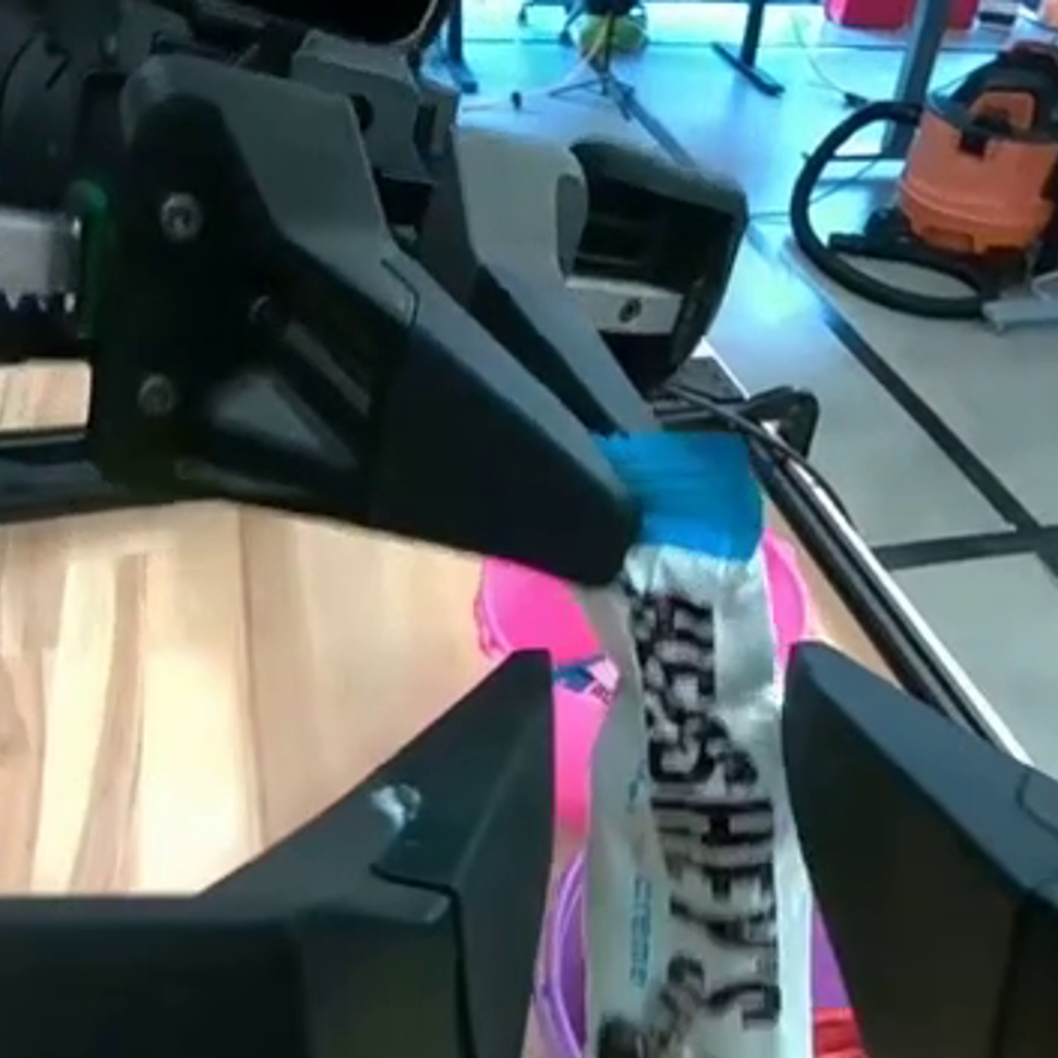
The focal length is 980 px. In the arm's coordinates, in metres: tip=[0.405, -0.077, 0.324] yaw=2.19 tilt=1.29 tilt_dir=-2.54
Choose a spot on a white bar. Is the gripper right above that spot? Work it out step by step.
White bar: at (693, 810)
Spot straight below the gripper: (693, 702)
Gap right in the image ≈ 0.002 m
Gap up in the image ≈ -0.006 m
Image right, in the arm's axes = (cos(yaw), sin(yaw)) = (cos(2.19), sin(2.19)) = (-0.580, 0.814)
Image up, in the arm's axes = (-sin(yaw), cos(yaw)) = (-0.814, -0.580)
Move = gap right × image right + gap up × image up = 0.002 × (-0.580, 0.814) + (-0.006) × (-0.814, -0.580) = (0.004, 0.005) m
Target = tip + move = (0.405, -0.077) + (0.004, 0.005) = (0.409, -0.072) m
Length of the move = √(0.004² + 0.005²) = 0.006 m
Lined up (within 0.02 m)? 0.006 < 0.02, so yes
